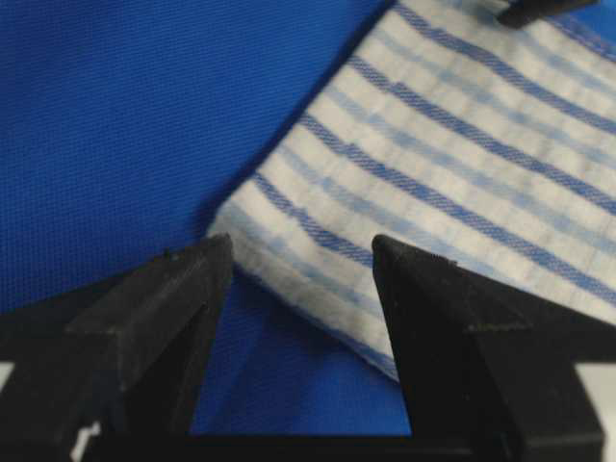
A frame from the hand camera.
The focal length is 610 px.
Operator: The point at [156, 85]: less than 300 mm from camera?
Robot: yes
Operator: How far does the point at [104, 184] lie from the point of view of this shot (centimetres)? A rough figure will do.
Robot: 18 cm
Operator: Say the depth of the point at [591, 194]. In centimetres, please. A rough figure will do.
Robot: 19 cm
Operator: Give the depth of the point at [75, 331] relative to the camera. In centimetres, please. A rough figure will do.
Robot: 8 cm
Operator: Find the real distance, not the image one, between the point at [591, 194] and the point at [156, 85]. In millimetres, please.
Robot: 142 mm
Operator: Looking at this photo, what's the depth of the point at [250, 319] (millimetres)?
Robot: 174 mm
